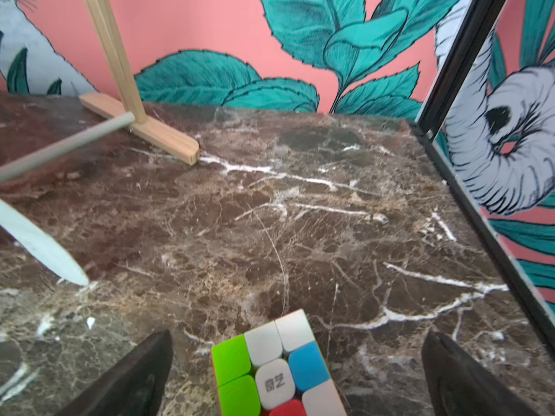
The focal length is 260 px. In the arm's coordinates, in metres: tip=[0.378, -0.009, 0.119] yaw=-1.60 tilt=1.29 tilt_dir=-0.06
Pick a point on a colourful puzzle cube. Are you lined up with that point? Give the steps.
Colourful puzzle cube: pixel (276, 375)
Going straight down, the gripper lands at: (286, 386)
Gap right in the image: about -0.005 m
Gap up in the image: about 0.005 m
Image right, in the arm's axes = (cos(yaw), sin(yaw)) = (cos(-1.60), sin(-1.60)) = (-0.029, -1.000)
Image up, in the arm's axes = (-sin(yaw), cos(yaw)) = (1.000, -0.029)
Move = gap right * image right + gap up * image up = -0.005 * (-0.029, -1.000) + 0.005 * (1.000, -0.029) = (0.005, 0.005) m
New position = tip + move = (0.378, -0.009) + (0.005, 0.005) = (0.383, -0.004) m
Distance to move = sqrt(0.005^2 + 0.005^2) = 0.007 m
Lined up (within 0.02 m)? 0.007 < 0.02, so yes
